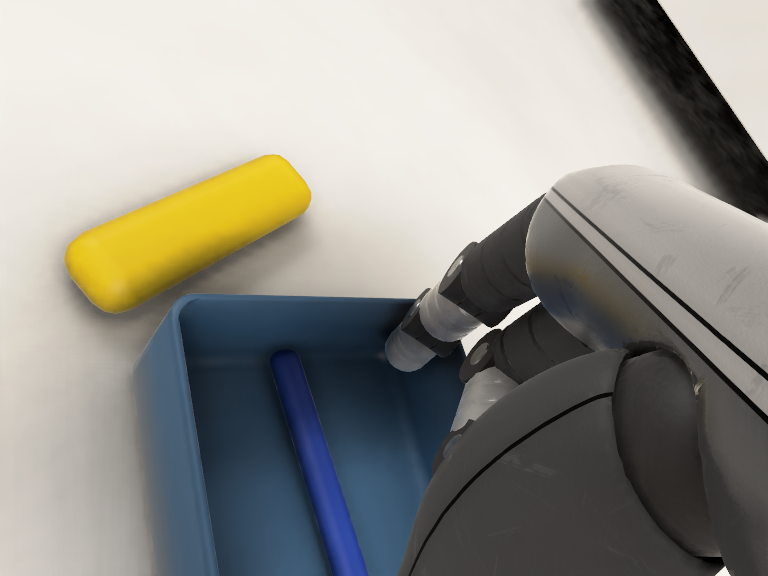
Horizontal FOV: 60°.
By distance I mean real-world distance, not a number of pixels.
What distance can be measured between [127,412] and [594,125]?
471 millimetres

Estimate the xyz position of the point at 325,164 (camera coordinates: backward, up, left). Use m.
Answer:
(-0.359, 0.067, 0.032)

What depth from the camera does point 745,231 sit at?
0.11m

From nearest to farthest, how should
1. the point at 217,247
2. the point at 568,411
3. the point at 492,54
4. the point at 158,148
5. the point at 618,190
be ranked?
the point at 568,411
the point at 618,190
the point at 217,247
the point at 158,148
the point at 492,54

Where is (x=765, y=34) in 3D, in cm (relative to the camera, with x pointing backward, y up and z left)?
(-54.5, 20.8, -31.4)

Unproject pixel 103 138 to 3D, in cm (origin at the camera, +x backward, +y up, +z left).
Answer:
(-28.9, 6.5, 12.3)

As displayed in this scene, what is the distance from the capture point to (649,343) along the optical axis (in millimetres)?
107

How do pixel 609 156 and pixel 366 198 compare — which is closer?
pixel 366 198

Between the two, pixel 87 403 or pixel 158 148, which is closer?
pixel 87 403

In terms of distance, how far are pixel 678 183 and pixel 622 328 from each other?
44 mm

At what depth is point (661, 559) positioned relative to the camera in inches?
3.72

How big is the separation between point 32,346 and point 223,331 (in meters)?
0.07

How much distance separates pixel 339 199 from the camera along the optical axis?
35.1 centimetres

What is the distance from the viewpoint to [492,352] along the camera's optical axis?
0.22 meters

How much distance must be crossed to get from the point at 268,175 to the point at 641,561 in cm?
24.2

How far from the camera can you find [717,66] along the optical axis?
57.6 cm

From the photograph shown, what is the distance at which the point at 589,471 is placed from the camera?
0.10 metres

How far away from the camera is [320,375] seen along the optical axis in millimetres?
285

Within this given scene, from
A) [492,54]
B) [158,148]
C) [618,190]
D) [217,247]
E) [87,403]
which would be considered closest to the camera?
[618,190]

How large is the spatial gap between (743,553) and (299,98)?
0.34 m

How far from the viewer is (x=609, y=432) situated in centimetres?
9.7

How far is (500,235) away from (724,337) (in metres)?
0.11

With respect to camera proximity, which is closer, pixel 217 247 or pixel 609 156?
pixel 217 247
